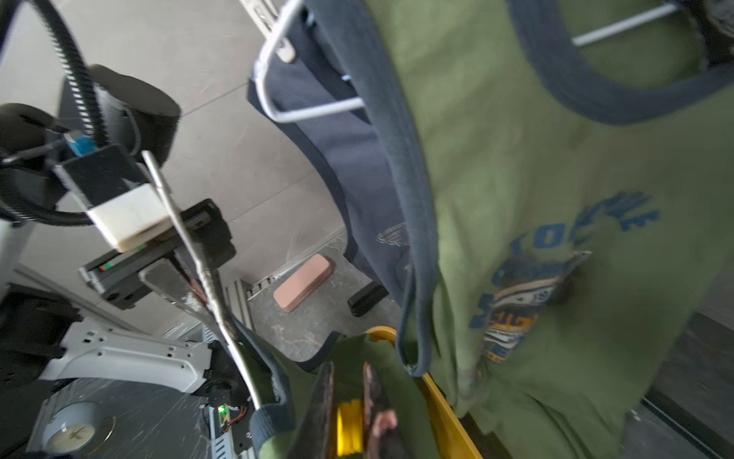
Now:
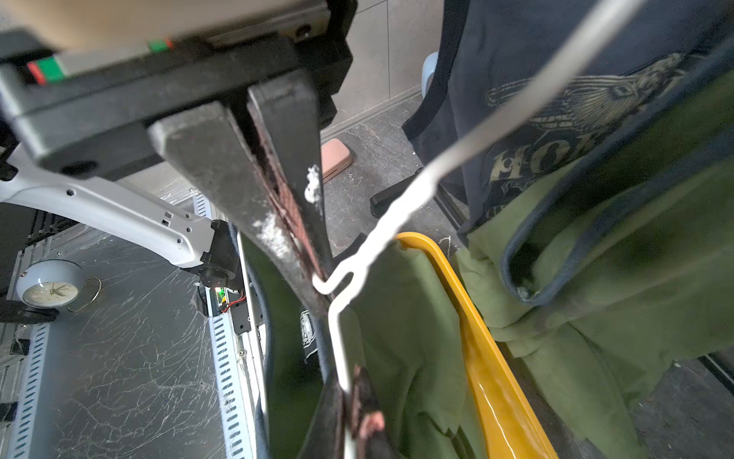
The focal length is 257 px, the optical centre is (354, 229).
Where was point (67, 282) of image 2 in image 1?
[86, 423]
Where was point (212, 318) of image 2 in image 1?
[214, 440]
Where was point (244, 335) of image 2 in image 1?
[243, 454]
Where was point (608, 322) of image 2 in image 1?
[553, 383]
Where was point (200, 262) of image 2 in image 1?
[203, 379]
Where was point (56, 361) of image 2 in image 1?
out of view
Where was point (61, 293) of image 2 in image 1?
[79, 436]
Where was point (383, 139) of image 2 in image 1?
hidden
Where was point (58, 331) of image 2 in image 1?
out of view
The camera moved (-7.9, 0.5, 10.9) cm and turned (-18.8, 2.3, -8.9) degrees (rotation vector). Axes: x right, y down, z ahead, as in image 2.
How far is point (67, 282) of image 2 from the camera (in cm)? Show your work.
In image 1: (86, 423)
Lens distortion: small, but non-square pixels can throw off triangulation
Depth ≈ 49.4 cm
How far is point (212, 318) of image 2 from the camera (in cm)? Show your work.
In image 1: (214, 440)
Lens distortion: small, but non-square pixels can throw off triangulation
Depth ≈ 47.5 cm
